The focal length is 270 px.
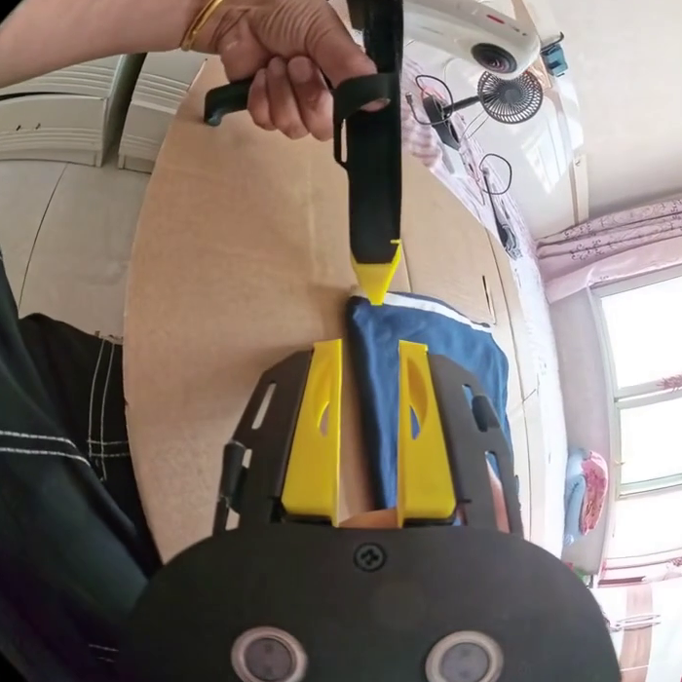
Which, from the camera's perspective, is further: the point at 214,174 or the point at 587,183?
the point at 587,183

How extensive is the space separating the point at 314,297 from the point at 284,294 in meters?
0.048

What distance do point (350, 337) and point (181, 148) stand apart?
0.360 metres

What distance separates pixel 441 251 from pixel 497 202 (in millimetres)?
1843

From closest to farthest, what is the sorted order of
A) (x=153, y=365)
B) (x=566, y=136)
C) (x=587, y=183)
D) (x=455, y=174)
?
1. (x=153, y=365)
2. (x=455, y=174)
3. (x=566, y=136)
4. (x=587, y=183)

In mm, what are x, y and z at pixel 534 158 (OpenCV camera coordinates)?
(1837, -1827, 1920)

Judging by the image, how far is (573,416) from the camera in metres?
3.270

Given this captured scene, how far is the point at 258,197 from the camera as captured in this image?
0.355 m

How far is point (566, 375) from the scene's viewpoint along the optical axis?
3.419 metres

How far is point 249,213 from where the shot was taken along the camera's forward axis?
0.343m

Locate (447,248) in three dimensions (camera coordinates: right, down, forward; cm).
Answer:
(30.7, -27.1, 73.8)

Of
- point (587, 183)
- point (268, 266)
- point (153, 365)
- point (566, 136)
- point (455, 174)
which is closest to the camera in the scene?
point (153, 365)

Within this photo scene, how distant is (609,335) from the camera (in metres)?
3.124

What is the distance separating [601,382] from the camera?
302.8 cm

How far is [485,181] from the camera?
1729mm

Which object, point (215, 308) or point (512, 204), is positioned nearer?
point (215, 308)

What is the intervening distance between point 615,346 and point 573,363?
2.861 ft

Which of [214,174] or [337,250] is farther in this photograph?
[337,250]

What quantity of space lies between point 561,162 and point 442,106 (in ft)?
6.647

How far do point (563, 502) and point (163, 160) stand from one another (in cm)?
445.6

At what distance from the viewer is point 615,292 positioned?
3.057 metres

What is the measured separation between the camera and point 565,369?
3439 millimetres

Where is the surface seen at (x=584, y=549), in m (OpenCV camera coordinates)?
(3.922, 3.479, 2.553)
